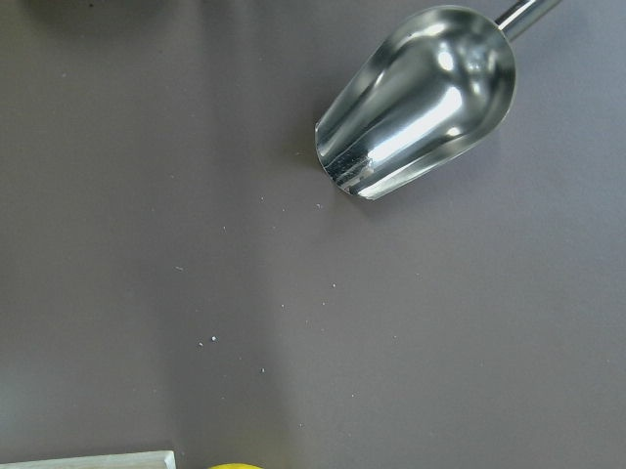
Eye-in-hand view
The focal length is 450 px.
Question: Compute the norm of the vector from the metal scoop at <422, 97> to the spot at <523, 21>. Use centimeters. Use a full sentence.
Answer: Between the metal scoop at <422, 97> and the spot at <523, 21>, the distance is 7.9 cm.

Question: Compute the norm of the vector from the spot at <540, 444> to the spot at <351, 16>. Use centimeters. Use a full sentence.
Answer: Between the spot at <540, 444> and the spot at <351, 16>, the distance is 35.9 cm.

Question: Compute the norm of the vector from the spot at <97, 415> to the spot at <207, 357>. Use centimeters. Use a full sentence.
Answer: Between the spot at <97, 415> and the spot at <207, 357>, the distance is 10.0 cm.

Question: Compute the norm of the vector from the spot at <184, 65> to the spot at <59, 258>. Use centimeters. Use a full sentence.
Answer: Between the spot at <184, 65> and the spot at <59, 258>, the distance is 17.9 cm.

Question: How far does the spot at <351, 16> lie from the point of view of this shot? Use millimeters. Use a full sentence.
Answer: Along the camera's viewing axis, the spot at <351, 16> is 345 mm out.

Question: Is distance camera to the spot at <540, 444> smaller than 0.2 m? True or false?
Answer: False

